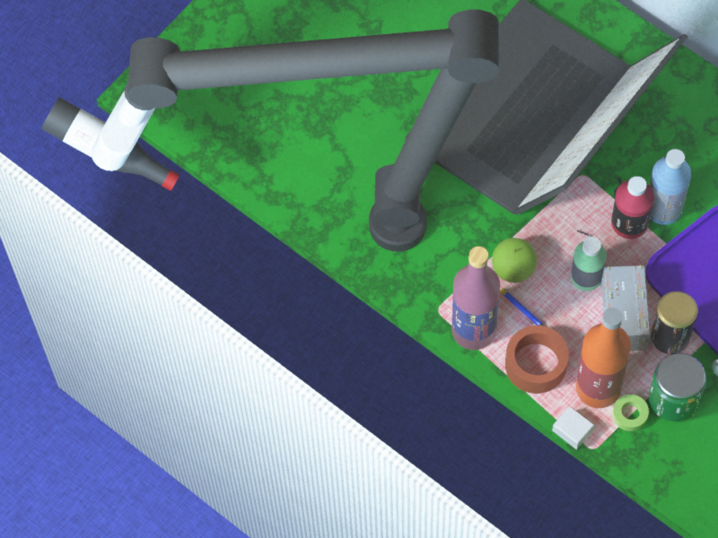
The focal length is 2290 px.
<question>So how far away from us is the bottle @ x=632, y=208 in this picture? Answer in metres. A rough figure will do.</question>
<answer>3.8</answer>
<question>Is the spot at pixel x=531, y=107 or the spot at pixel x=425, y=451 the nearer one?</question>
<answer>spot at pixel x=531, y=107</answer>
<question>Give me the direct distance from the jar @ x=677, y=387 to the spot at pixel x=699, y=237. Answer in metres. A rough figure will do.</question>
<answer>0.3</answer>
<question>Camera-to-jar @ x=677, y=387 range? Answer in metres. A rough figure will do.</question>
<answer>3.7</answer>
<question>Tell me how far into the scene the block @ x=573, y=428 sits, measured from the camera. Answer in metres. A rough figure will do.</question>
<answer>3.8</answer>
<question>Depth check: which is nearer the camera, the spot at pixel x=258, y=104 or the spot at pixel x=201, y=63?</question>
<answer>spot at pixel x=201, y=63</answer>
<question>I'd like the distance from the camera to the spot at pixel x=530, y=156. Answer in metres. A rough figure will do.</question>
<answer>4.0</answer>
